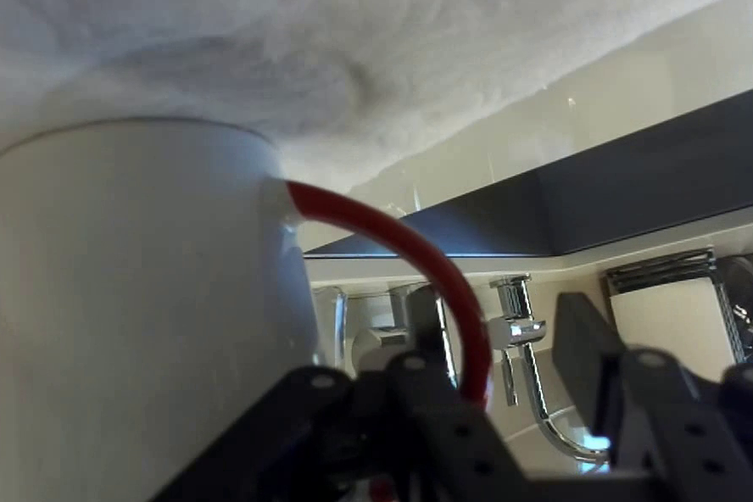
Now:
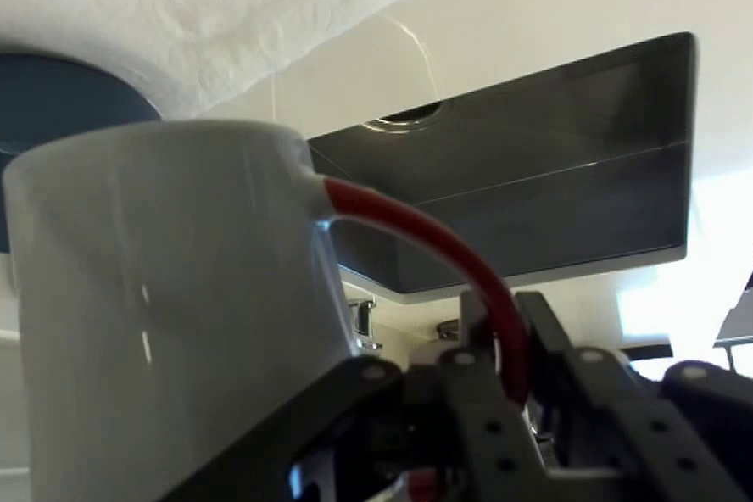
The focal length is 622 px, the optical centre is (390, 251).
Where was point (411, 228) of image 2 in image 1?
moved
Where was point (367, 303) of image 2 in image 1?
[520, 279]
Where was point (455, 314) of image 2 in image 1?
[628, 260]
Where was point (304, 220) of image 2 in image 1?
moved
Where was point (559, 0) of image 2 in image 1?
out of view
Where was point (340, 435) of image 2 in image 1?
on the gripper
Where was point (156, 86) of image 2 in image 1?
hidden
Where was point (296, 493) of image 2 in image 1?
on the gripper
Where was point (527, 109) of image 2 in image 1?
hidden
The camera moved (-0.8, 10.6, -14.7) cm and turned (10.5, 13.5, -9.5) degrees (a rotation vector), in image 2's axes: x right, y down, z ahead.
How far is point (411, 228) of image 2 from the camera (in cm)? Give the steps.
Match in image 1: it moved, so can't triangulate
Estimated depth ≈ 14.7 cm
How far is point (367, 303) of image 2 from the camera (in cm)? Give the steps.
Match in image 1: (520, 279)
Lens distortion: small
Without the rotation = (520, 279) rotated by (-10.5, -13.5, 9.5) degrees = (357, 403)
Parallax in y = 403 - 303 = 100 px
Pixels from centre = 403 - 251 = 152 px
Depth = (focal length × move down - pixels from centre × move ahead) / parallax = (622 × 10.6 - 152 × (-14.7)) / 100 = (6593.2 - (-2234.4)) / 100 = 8827.6 / 100 = 88.3 cm
